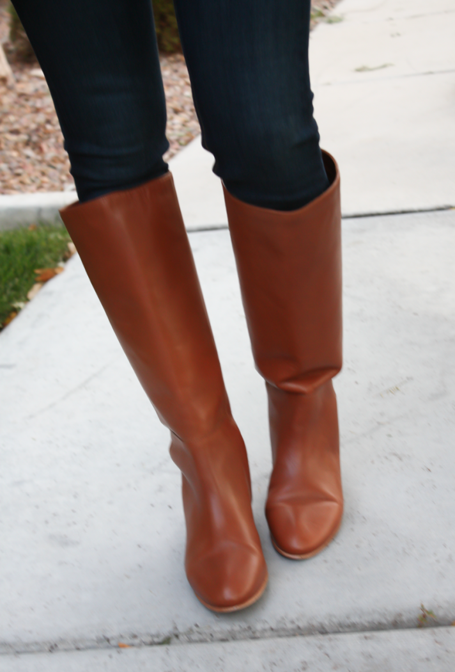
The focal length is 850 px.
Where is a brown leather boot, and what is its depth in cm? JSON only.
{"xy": [177, 377], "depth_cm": 89.0}
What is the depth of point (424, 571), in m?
0.897
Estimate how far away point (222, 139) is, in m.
0.796
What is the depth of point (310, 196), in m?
0.846
